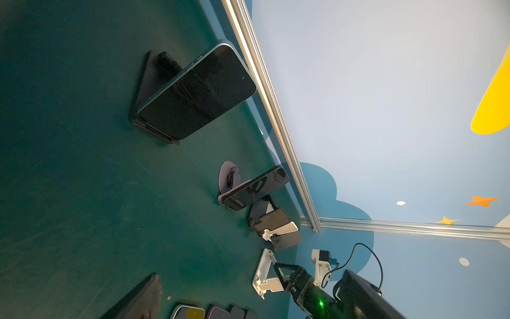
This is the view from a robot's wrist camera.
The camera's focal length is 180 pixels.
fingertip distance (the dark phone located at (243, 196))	0.277 m
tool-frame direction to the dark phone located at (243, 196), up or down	down
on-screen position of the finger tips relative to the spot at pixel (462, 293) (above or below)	above
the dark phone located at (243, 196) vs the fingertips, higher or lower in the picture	higher
